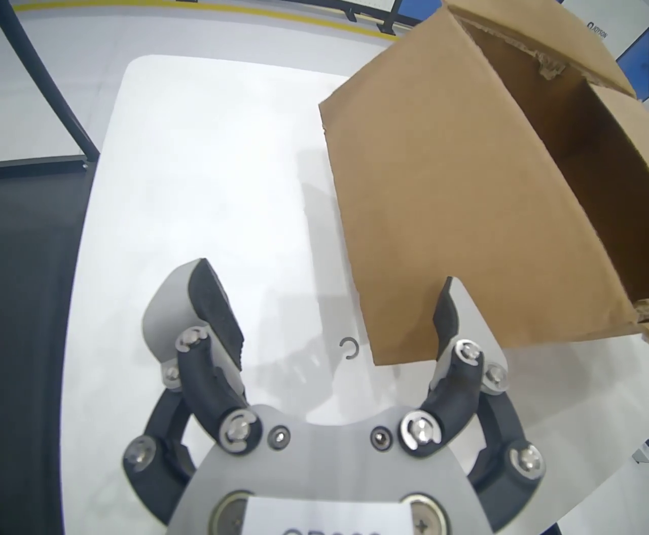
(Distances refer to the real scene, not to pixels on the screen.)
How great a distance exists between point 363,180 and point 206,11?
2.133 m

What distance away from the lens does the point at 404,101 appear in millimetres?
164

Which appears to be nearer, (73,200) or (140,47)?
(73,200)

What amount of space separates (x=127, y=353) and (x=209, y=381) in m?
0.156

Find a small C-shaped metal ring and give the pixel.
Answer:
(350,349)

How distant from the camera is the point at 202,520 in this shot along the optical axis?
0.147ft

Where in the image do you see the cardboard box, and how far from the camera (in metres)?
(583, 151), 0.304 metres

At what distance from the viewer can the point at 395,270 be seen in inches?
6.00

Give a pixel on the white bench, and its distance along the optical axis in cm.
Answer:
(202, 151), 25.3 cm

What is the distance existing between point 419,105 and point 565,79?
20.9 centimetres

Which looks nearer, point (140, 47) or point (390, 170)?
point (390, 170)

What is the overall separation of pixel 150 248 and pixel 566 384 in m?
0.449

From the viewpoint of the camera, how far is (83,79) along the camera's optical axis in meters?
1.011

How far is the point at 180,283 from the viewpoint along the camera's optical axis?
0.087 meters

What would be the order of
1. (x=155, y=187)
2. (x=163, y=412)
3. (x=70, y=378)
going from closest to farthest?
1. (x=163, y=412)
2. (x=70, y=378)
3. (x=155, y=187)

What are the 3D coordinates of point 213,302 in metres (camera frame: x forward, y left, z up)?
(0.100, 0.049, -0.015)

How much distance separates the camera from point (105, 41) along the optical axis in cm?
113.0

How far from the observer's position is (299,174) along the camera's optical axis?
0.273m

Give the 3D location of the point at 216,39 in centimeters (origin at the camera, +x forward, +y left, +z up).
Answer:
(131.5, 66.6, 132.1)

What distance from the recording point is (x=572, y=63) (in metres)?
0.203
